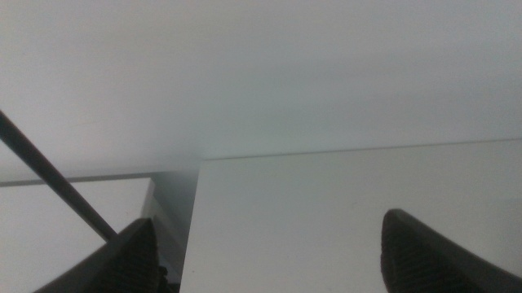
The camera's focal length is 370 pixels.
Prompt: Find the left/right offset of the thin black pole relative to the tips of the gripper. Report lengths in m. Answer in a sentence.
Response: Compared with the fingertips, the thin black pole sits off to the side by 0.233 m left.

Prompt: The thin black pole is how far from the camera? Report lengths in m. Answer in a sentence.
Response: The thin black pole lies at roughly 0.342 m from the camera.

